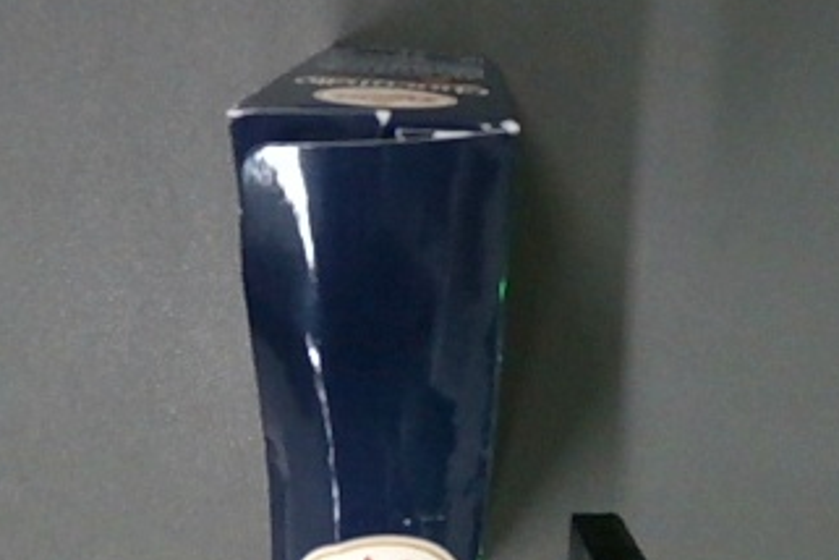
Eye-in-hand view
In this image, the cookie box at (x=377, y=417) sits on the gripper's right.
